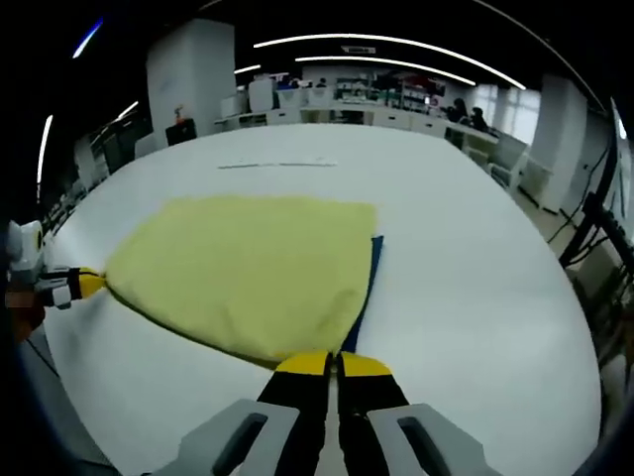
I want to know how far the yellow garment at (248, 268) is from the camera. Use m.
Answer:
0.196 m
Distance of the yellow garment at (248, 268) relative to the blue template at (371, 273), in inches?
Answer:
4.7 in
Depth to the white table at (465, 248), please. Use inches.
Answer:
8.6 in
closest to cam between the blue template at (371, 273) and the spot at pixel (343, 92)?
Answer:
the blue template at (371, 273)
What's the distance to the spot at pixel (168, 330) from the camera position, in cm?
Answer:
14.4 cm
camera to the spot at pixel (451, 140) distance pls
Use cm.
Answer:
251.9 cm
